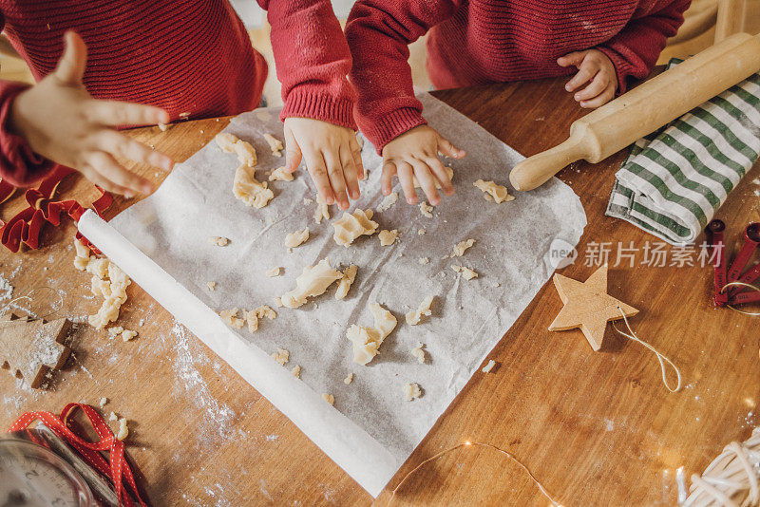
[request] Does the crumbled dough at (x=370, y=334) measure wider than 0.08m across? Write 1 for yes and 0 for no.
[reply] 0
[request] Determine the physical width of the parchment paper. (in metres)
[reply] The span of the parchment paper from edge to edge is 0.339m.
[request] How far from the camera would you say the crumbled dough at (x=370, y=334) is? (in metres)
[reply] Along the camera's viewing axis, the crumbled dough at (x=370, y=334) is 0.591m out.
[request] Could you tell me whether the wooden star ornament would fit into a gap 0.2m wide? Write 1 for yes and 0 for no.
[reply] 1
